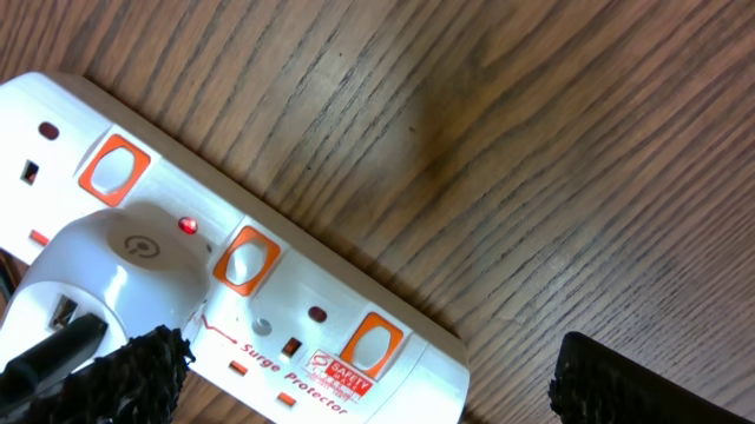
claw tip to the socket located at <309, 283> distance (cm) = 5
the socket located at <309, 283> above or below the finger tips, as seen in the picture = above
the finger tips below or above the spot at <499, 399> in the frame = above
